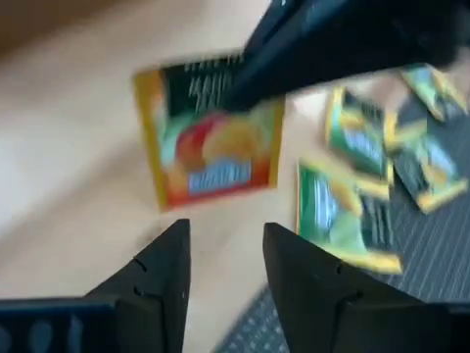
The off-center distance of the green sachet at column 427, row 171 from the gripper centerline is 6.9 inches to the right.
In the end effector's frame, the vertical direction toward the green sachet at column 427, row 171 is down.
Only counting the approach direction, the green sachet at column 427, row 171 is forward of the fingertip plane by 5.9 inches.
